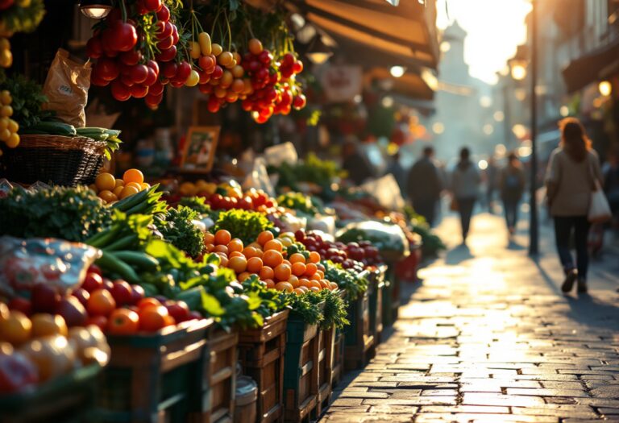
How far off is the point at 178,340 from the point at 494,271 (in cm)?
1157

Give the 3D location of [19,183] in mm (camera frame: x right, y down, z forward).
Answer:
(-1799, -175, 5746)

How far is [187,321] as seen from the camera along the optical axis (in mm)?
4074

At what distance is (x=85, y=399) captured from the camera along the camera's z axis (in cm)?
312

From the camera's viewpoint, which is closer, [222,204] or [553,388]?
[553,388]

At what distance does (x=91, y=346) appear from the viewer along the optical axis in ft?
11.0

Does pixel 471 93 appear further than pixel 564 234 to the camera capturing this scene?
Yes

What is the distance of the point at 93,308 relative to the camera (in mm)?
3855

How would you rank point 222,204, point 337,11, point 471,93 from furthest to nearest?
1. point 471,93
2. point 337,11
3. point 222,204

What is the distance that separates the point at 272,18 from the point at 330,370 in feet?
10.8

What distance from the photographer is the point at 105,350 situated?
11.2ft

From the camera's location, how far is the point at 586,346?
7.91m

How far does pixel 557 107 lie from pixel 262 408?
42.7 m

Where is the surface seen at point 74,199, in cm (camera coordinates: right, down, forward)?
(-115, -6, 454)

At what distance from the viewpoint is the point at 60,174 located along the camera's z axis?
18.9ft

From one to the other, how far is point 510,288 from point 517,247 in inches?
293

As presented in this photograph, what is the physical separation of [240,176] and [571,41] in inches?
1124

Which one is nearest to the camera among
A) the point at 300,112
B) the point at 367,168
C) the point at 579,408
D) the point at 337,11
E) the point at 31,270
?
the point at 31,270

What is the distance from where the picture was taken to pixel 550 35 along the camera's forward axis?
155 feet

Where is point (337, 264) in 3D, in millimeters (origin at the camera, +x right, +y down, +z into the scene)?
(224, 429, 7461)

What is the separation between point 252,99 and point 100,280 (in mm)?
3655

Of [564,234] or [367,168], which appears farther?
[367,168]

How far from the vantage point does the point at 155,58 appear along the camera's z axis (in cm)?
593
